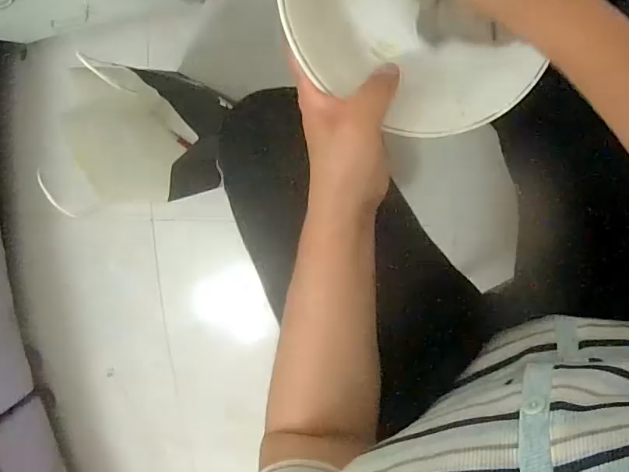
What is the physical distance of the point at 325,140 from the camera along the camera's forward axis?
0.285 meters

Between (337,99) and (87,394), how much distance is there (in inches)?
43.73

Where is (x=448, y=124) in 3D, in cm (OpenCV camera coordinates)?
(9.0, -7.6, 30.7)

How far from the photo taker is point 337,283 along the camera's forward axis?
0.330 m

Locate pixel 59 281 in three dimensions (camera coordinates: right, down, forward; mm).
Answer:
(-598, 104, 997)

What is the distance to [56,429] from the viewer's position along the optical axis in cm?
108.9

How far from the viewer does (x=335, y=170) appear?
291mm

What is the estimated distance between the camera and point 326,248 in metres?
0.325

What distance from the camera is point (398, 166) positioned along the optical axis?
0.802m

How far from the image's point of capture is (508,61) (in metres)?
0.299

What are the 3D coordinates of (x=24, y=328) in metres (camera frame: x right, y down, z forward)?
(-0.721, 0.223, 1.001)

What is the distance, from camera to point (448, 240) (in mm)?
823

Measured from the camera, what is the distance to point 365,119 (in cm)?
28.0
